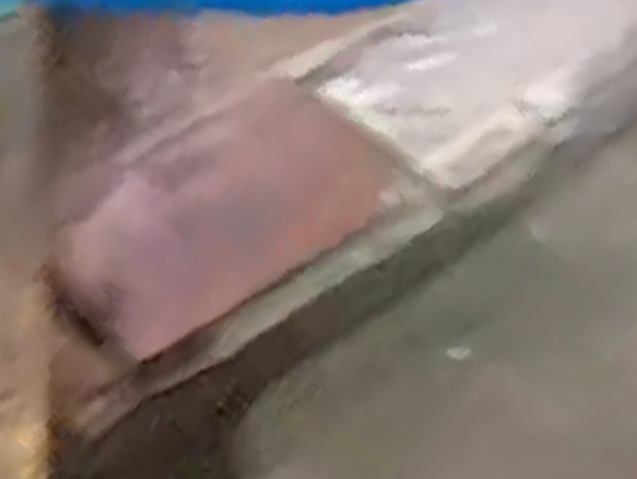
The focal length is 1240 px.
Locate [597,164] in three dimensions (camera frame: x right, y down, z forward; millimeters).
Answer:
(384, -102, 1755)

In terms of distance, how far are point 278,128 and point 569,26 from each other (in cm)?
65.5

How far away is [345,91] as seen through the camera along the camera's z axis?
1588 mm

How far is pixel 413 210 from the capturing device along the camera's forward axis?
64.14 inches

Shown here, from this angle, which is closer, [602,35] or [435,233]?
[435,233]

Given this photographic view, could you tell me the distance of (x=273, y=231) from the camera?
1644 millimetres

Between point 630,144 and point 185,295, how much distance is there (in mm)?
650

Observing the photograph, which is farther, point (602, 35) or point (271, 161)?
point (602, 35)

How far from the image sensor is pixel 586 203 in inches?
69.41

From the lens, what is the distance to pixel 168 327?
1629mm

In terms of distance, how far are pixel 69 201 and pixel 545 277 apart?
66.3cm

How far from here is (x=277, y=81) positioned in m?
1.564

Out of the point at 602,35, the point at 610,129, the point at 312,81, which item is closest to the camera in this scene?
the point at 312,81

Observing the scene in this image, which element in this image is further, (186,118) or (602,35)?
(602,35)

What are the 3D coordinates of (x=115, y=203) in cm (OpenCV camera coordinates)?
(-26.5, -4.7, 159.9)

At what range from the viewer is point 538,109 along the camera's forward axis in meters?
1.683

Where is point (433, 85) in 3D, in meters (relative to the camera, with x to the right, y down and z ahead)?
(0.147, -0.198, 1.620)

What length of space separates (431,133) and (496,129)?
9.5 centimetres

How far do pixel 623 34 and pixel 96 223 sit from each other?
93.6 cm

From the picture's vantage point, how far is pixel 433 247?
165.5 centimetres

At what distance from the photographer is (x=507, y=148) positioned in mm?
1655

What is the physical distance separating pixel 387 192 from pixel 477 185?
122 mm

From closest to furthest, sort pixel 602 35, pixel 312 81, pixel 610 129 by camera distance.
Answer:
pixel 312 81 < pixel 610 129 < pixel 602 35
